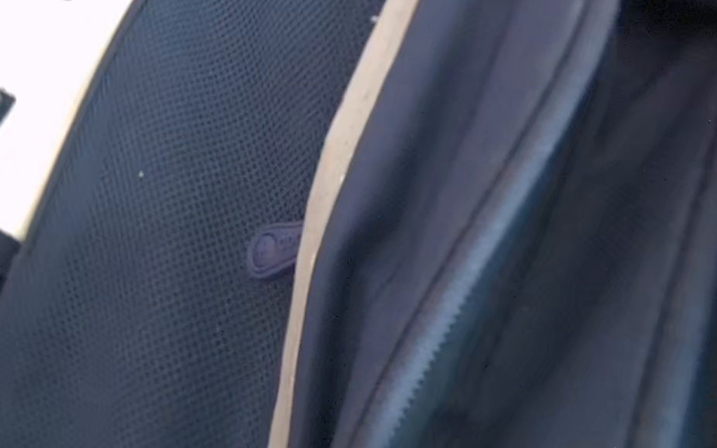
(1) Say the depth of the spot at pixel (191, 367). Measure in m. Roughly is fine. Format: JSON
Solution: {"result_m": 0.13}
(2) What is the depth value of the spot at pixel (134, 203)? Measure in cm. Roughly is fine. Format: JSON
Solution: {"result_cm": 14}
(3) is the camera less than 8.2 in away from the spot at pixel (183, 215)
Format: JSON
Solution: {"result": true}
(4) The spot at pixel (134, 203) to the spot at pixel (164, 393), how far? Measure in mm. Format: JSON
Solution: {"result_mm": 49}
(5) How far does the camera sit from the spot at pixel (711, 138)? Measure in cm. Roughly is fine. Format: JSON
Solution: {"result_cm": 8}
